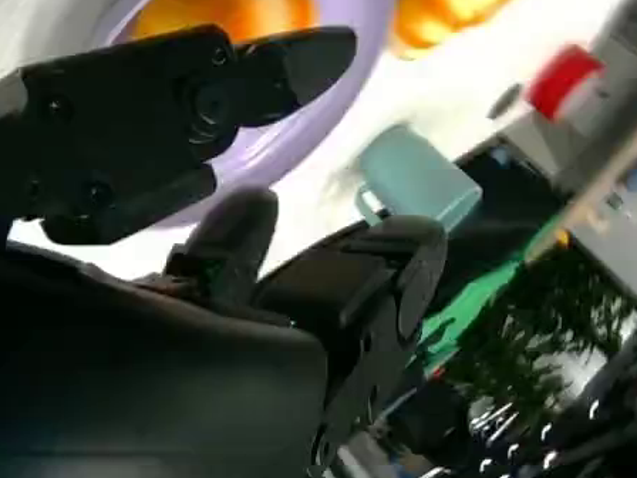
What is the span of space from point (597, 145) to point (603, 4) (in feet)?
5.504

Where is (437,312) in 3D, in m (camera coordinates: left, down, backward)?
(-0.215, 0.132, -1.006)

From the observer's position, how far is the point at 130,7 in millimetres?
212

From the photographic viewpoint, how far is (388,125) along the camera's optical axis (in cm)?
51.7

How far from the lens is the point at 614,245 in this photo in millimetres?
2487

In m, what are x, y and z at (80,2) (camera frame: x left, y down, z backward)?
(0.096, -0.096, -0.223)

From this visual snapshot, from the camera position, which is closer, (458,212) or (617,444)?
(458,212)

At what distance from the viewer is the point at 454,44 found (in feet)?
1.561

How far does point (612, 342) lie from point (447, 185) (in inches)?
176.04

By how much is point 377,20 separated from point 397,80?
0.414 feet

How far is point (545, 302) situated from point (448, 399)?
4.806ft

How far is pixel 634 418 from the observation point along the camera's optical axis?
15.363ft

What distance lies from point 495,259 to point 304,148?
0.767m

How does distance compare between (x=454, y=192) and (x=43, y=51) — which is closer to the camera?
(x=43, y=51)

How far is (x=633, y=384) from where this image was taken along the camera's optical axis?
4680 mm

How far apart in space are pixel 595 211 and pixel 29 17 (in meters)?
2.526

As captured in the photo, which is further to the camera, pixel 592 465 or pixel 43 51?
pixel 592 465

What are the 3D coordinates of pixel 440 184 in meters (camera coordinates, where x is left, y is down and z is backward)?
(-0.111, -0.050, -0.507)

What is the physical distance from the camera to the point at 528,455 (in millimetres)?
5020

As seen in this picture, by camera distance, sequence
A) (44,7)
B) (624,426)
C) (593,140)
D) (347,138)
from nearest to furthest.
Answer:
1. (44,7)
2. (347,138)
3. (593,140)
4. (624,426)

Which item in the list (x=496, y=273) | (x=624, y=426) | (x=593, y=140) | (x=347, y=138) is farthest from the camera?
(x=624, y=426)

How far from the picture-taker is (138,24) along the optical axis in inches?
9.04

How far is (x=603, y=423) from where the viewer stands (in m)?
4.795
